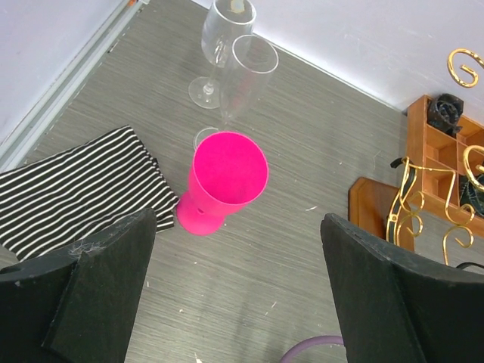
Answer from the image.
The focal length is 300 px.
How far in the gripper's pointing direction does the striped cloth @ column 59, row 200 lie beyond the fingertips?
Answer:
About 14.4 cm.
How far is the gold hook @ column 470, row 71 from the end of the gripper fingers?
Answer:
About 33.8 cm.
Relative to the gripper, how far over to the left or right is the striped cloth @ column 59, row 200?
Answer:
Left by 23.8 cm.
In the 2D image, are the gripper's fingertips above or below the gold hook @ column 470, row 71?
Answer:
Below.
